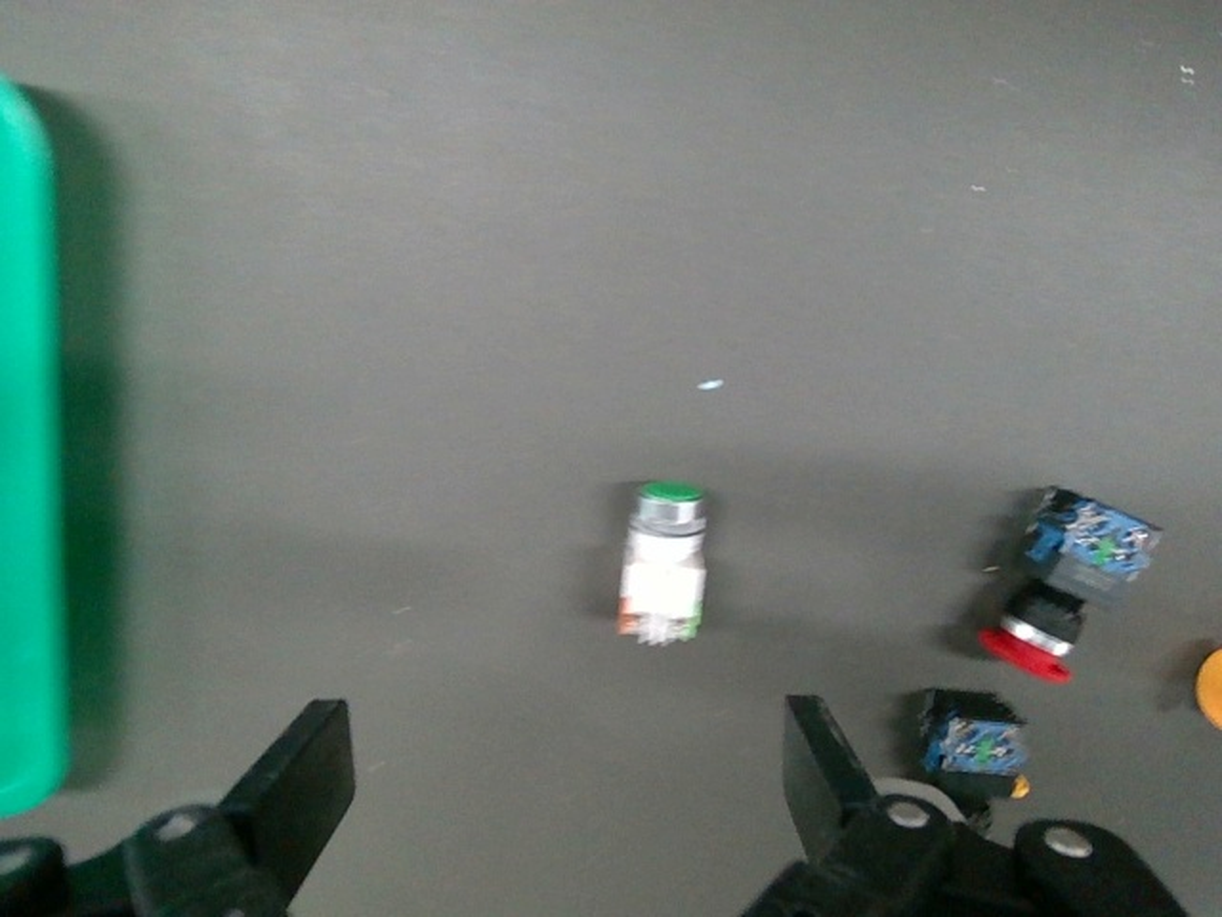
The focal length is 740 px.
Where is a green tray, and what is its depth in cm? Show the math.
Location: (31, 545)
Opposite edges: (34, 115), (34, 805)
Size in pixels = 805 - 115 = 690 px
Physical size ≈ 29.9 cm
Depth = focal length * physical size / size in pixels = 740 * 29.9 / 690 = 32.1 cm
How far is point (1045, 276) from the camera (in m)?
0.300
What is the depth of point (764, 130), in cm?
29.0
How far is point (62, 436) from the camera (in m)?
0.327
